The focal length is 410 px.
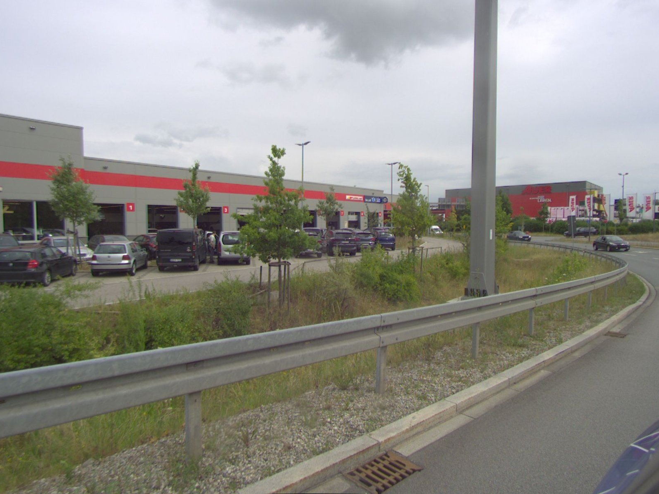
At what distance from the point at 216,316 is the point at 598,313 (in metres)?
10.3

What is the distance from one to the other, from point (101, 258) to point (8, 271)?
11.3ft

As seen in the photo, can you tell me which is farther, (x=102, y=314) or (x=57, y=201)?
(x=57, y=201)

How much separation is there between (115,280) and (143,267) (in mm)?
3940

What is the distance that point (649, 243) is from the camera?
4362 centimetres

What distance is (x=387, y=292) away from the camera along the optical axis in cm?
1867

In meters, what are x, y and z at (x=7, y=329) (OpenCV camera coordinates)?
(-5.99, 1.48, 7.42)

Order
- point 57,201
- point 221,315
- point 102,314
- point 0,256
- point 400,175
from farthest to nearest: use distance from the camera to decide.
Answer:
point 400,175
point 57,201
point 0,256
point 221,315
point 102,314

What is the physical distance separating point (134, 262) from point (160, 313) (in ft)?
28.1

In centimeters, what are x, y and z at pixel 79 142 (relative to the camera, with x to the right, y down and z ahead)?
(-1904, -765, 3044)

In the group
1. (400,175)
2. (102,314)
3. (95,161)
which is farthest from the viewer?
(95,161)

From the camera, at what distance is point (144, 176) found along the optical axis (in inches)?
1394

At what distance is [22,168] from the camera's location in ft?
90.9

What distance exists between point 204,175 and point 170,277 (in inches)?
984

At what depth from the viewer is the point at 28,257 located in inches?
548

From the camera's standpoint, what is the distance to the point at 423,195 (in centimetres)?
2314

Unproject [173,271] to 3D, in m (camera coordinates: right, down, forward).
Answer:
(-7.40, 1.09, 19.17)

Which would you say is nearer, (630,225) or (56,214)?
(56,214)

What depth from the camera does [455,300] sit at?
877 cm

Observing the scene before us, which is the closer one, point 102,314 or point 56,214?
point 102,314

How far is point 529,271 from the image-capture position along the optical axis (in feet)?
106

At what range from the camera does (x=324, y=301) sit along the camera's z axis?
15.7m

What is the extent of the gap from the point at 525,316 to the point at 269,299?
8.70 metres
